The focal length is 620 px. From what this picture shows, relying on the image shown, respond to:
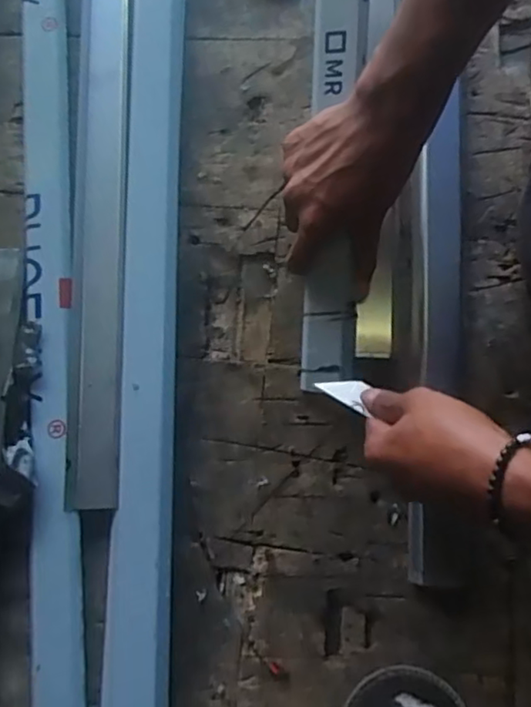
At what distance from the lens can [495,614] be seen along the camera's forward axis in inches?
18.77

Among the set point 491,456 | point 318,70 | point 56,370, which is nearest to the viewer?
point 491,456

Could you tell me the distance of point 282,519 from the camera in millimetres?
492

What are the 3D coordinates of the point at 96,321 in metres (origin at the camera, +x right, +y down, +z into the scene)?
(-0.137, -0.027, 0.505)

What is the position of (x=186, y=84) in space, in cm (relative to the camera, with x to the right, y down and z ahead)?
(-7.1, -24.2, 53.6)

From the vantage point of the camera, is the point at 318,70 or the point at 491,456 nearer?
the point at 491,456

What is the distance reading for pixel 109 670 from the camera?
48.0cm

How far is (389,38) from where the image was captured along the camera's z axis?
1.214 ft

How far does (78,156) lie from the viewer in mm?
530

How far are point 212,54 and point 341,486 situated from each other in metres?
0.391

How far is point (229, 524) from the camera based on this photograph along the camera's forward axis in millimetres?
499

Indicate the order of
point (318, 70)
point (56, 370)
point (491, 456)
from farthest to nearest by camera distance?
point (56, 370)
point (318, 70)
point (491, 456)

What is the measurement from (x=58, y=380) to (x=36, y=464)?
0.214ft

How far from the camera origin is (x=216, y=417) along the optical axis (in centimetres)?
50.5

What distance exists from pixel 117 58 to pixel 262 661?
516 millimetres

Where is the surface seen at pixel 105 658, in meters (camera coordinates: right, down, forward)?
(-0.119, 0.225, 0.485)

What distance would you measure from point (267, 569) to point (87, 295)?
0.848 feet

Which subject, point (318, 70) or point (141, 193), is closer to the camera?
point (318, 70)

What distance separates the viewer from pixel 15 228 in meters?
0.528

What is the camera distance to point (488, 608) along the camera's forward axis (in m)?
0.478

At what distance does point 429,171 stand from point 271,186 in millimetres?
133

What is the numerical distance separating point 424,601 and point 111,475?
0.837 feet

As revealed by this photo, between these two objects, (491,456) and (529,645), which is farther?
(529,645)
